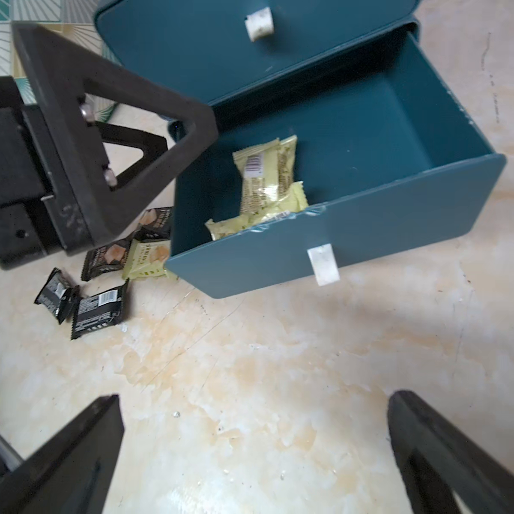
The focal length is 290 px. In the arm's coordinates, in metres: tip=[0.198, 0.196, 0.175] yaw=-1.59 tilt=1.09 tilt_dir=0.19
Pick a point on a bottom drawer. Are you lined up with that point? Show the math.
Bottom drawer: pixel (350, 232)
Going straight down, the gripper lands at: (329, 443)
Error right in the picture ≈ 0.043 m
Error up in the picture ≈ 0.096 m
Picture right, in the arm's axes = (cos(yaw), sin(yaw)) = (cos(-1.59), sin(-1.59)) = (-0.019, -1.000)
Picture up, in the arm's axes = (-sin(yaw), cos(yaw)) = (1.000, -0.019)
Move = error right * picture right + error up * picture up = 0.043 * (-0.019, -1.000) + 0.096 * (1.000, -0.019) = (0.095, -0.045) m
Goal = tip + move = (0.198, 0.196) + (0.095, -0.045) = (0.293, 0.151) m
Distance to move = sqrt(0.095^2 + (-0.045)^2) = 0.105 m
Lined up (within 0.02 m)? 0.105 >= 0.02, so no
